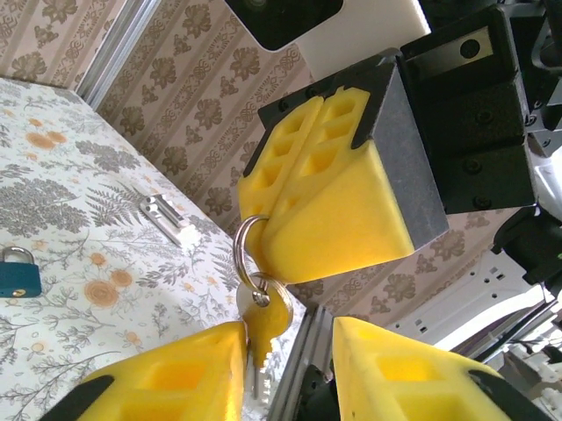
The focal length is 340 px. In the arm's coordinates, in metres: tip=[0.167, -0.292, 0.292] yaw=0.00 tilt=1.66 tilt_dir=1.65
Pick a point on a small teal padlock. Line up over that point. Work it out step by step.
Small teal padlock: at (20, 281)
Going straight down, the gripper lands at: (290, 336)
Gap right in the image ≈ -0.141 m
Gap up in the image ≈ 0.215 m
Image right, in the arm's axes = (cos(yaw), sin(yaw)) = (cos(0.00), sin(0.00)) = (1.000, 0.000)
Image up, in the arm's axes = (-sin(yaw), cos(yaw)) = (0.000, 1.000)
Move = gap right · image right + gap up · image up = -0.141 · (1.000, 0.000) + 0.215 · (0.000, 1.000) = (-0.141, 0.215) m
Target = tip + move = (0.167, -0.292) + (-0.141, 0.215) = (0.026, -0.077) m
Distance to move = √((-0.141)² + 0.215²) = 0.257 m
Lined up already (within 0.02 m)? 0.257 ≥ 0.02, so no
